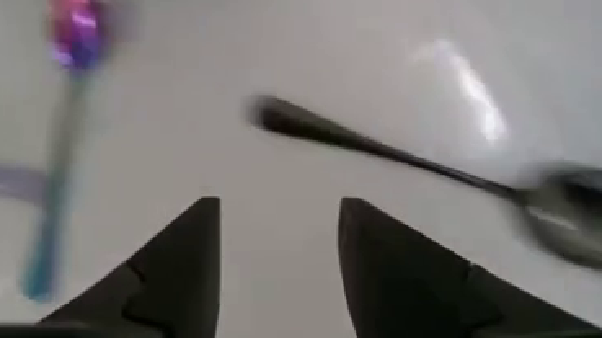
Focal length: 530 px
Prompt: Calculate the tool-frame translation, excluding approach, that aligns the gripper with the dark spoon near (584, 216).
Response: right: 13.9 centimeters; down: 5.7 centimeters

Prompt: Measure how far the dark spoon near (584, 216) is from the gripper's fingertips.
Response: 18.2 centimeters

